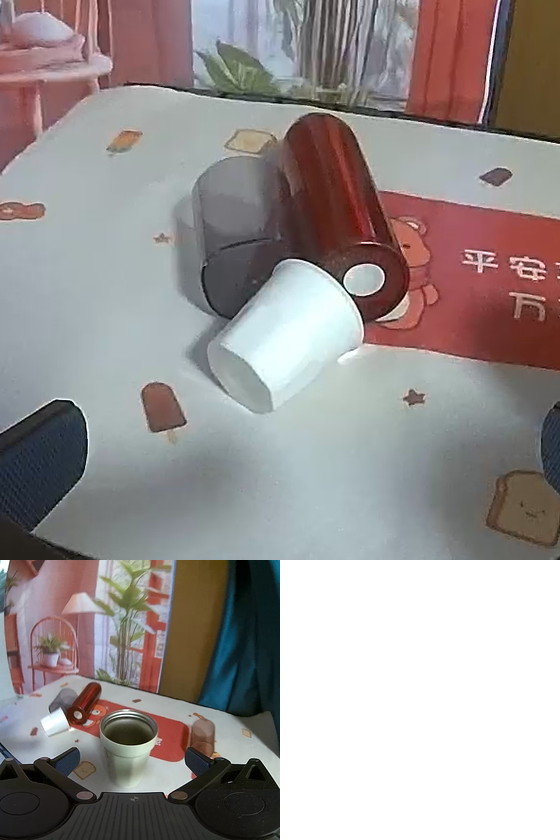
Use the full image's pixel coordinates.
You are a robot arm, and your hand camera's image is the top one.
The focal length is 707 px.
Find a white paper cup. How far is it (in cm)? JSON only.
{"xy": [288, 333], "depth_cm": 36.7}
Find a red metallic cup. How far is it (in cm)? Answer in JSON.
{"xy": [340, 207], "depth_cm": 46.1}
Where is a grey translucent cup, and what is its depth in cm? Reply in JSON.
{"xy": [235, 222], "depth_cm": 43.3}
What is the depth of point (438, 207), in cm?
56.5
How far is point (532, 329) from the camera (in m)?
0.448
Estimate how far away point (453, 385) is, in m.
0.404
